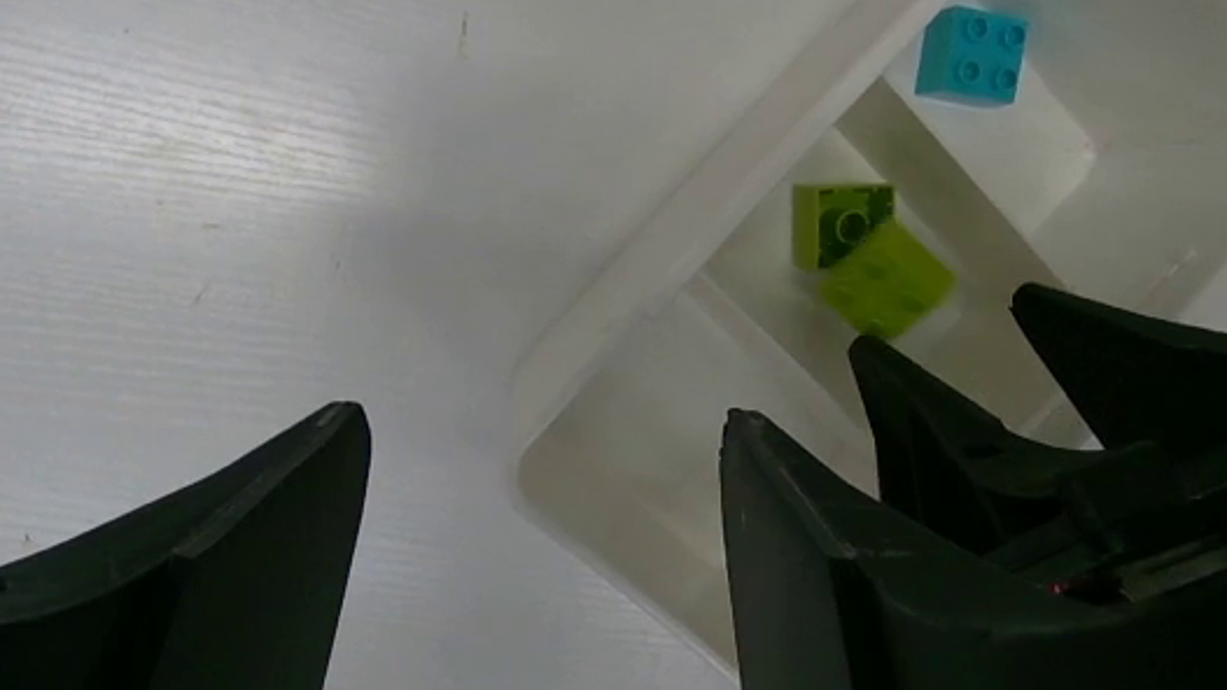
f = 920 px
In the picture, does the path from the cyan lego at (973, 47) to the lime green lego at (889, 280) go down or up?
down

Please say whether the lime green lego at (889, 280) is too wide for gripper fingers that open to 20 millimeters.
yes

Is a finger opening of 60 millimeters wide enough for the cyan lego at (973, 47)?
yes

